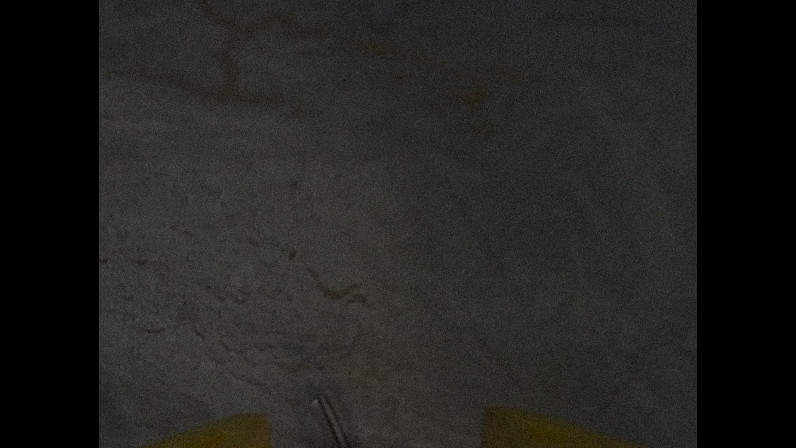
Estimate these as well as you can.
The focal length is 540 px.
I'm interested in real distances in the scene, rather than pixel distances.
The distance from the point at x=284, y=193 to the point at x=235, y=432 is 5.2 centimetres.
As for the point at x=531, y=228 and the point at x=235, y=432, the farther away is the point at x=531, y=228.
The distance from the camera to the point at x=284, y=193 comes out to 11.4 centimetres.
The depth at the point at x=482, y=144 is 10.6 centimetres.
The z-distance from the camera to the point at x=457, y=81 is 10.6 centimetres.
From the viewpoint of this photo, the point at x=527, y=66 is 10.3 centimetres away.
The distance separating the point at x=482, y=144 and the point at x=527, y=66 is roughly 1.7 centimetres.
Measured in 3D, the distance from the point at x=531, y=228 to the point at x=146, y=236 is 8.6 centimetres.
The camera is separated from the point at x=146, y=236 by 12.1 centimetres.
